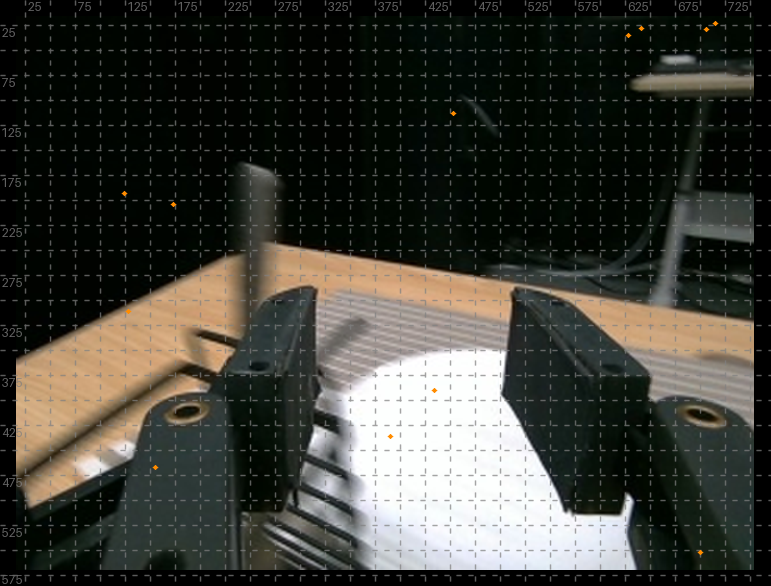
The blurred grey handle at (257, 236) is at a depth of 0.15 meters.
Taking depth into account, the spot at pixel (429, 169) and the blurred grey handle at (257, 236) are 1.43 meters apart.
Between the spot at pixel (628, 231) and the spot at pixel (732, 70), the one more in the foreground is the spot at pixel (732, 70).
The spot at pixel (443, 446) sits 0.32 meters from the camera.
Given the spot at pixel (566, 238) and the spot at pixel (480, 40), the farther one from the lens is the spot at pixel (566, 238).
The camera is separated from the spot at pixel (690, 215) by 1.57 meters.
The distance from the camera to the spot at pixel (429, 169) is 1.52 meters.
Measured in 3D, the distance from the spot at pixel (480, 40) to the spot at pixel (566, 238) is 0.88 meters.
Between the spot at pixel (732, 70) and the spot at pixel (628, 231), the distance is 0.75 meters.
